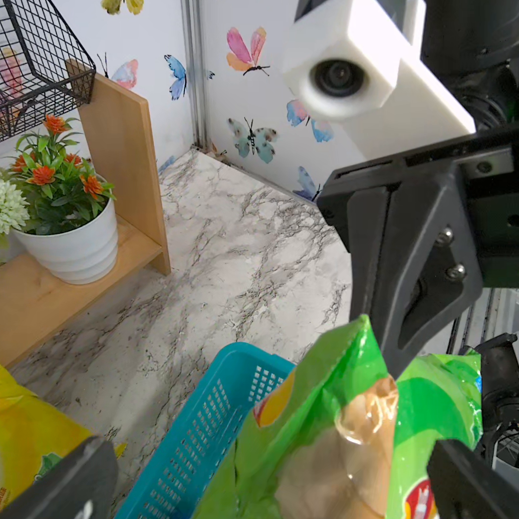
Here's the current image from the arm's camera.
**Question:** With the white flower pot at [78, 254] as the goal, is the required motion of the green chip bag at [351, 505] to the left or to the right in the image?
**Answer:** Left.

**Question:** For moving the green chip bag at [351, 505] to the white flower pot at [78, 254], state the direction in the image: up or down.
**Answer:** Up.

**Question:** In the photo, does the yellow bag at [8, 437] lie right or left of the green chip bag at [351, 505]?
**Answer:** Left.

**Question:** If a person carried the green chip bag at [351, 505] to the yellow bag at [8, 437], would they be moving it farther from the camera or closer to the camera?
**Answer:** Farther.

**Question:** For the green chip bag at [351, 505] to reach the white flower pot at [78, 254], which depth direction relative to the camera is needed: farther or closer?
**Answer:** Farther.

